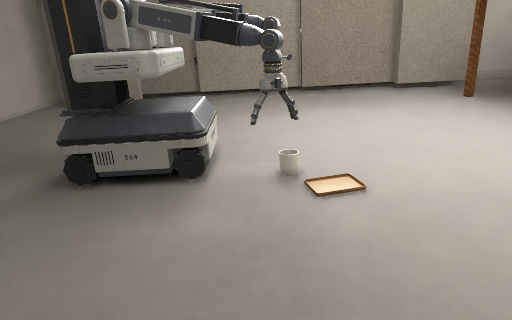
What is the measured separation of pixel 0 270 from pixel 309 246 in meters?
0.761

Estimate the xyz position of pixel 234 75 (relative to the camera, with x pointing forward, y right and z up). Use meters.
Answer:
(3.327, -0.203, 0.798)

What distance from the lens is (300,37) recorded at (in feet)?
10.580

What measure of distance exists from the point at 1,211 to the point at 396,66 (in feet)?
10.063

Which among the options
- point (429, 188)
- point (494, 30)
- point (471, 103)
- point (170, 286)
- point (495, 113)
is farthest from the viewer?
point (494, 30)

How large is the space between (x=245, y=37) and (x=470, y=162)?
3.254 ft

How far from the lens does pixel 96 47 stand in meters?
1.306

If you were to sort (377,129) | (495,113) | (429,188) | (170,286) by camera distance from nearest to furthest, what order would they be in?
(170,286)
(429,188)
(377,129)
(495,113)

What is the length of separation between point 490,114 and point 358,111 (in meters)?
0.758

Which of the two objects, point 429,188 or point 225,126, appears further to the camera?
point 225,126

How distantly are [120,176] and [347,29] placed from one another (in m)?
2.519

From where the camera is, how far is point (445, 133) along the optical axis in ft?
5.792

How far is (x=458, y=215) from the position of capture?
0.990 meters

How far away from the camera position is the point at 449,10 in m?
2.972

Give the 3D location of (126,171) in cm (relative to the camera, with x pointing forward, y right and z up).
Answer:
(133.9, -49.2, -4.4)

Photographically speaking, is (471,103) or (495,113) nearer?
(495,113)

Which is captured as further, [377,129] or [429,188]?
[377,129]

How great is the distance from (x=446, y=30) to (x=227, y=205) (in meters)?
2.854

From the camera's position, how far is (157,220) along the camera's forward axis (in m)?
1.061

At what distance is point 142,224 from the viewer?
104.2 cm

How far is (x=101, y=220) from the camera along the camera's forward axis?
108.1cm

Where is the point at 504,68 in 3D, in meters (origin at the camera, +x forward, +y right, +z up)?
(3.520, 2.484, 0.915)

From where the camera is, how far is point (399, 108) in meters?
2.392
